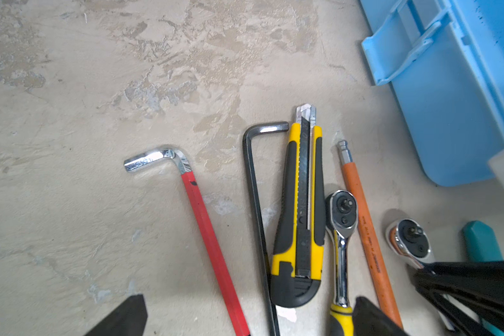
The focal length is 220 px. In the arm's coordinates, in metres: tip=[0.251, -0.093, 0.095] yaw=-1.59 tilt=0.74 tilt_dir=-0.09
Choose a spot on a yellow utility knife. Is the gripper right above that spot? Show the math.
Yellow utility knife: at (301, 228)
Spot straight below the gripper: (239, 284)
Gap right in the image ≈ 0.048 m
Gap up in the image ≈ 0.039 m
Image right, in the arm's axes = (cos(yaw), sin(yaw)) = (cos(-1.59), sin(-1.59)) = (-0.019, -1.000)
Image up, in the arm's axes = (-sin(yaw), cos(yaw)) = (1.000, -0.019)
Move = gap right × image right + gap up × image up = 0.048 × (-0.019, -1.000) + 0.039 × (1.000, -0.019) = (0.038, -0.049) m
New position = tip + move = (0.251, -0.093) + (0.038, -0.049) = (0.289, -0.142) m
Length of the move = √(0.038² + (-0.049)²) = 0.062 m
Lined up (within 0.02 m)? 0.062 ≥ 0.02, so no
